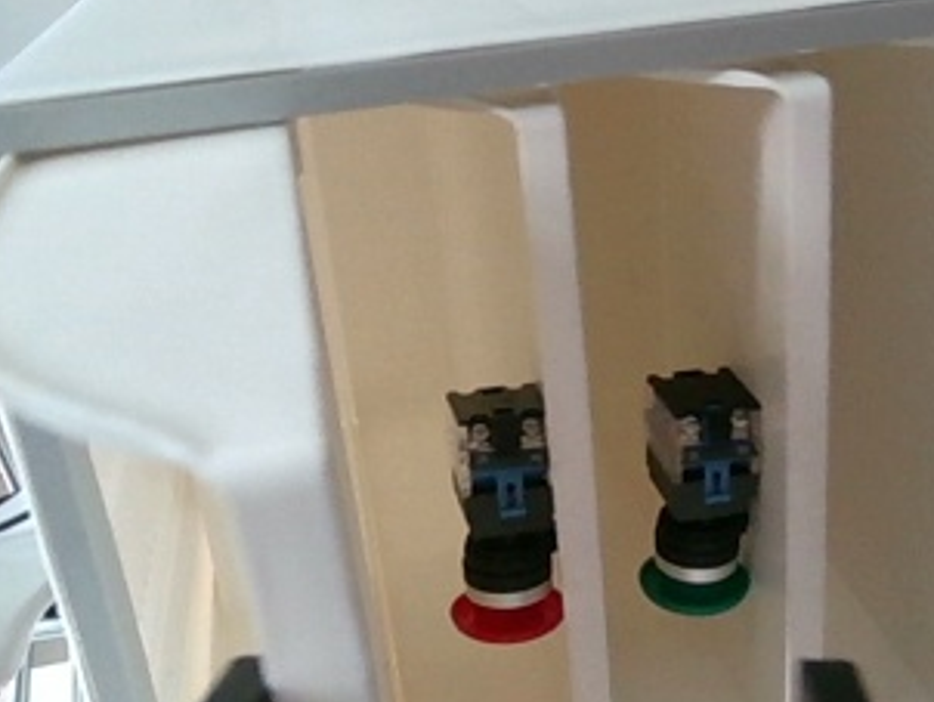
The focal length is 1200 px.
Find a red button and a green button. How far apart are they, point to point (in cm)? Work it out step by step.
Red button: pixel (505, 552), depth ≈ 38.1 cm
Green button: pixel (697, 517), depth ≈ 39.5 cm
Offset in the image plane ≈ 6.2 cm
Depth offset = 39.5 − 38.1 = 1.4 cm
Total distance = √(offset in the image plane² + depth offset²) = √(6.2² + 1.4²) = 6.4 cm
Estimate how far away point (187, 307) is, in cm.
18.4
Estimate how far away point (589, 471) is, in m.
0.335
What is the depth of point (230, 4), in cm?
37.8
